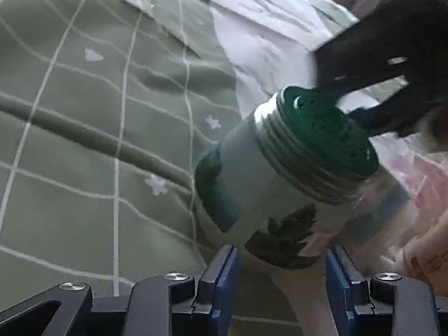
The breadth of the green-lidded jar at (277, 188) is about 9.4 cm.
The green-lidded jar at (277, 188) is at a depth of 21.9 cm.
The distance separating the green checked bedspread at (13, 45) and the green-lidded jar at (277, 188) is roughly 17.0 cm.
